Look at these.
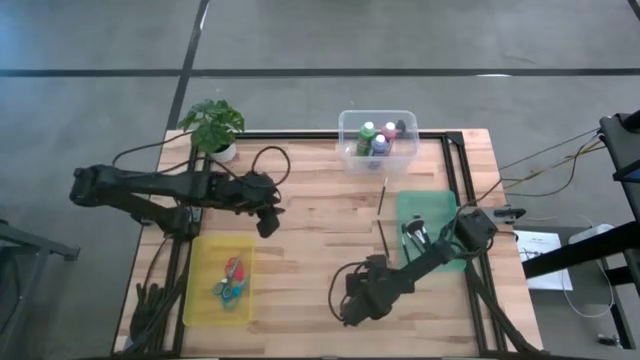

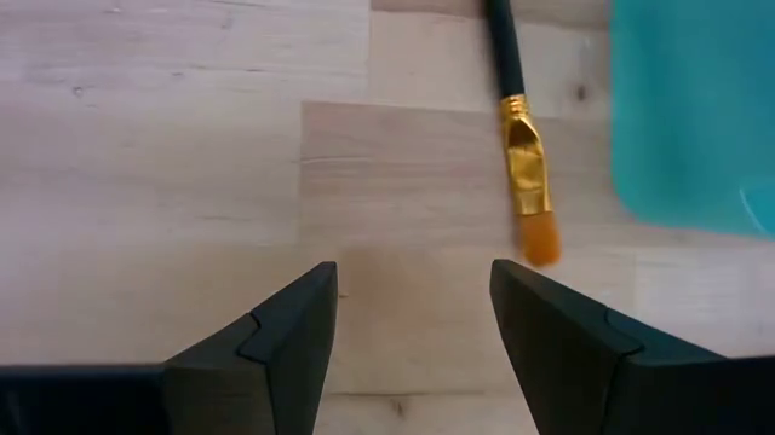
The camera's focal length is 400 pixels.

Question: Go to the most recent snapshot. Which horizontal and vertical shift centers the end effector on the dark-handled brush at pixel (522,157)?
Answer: right: 3.3 cm and up: 2.9 cm

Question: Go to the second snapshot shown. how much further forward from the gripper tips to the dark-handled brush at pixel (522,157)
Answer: approximately 2.9 cm

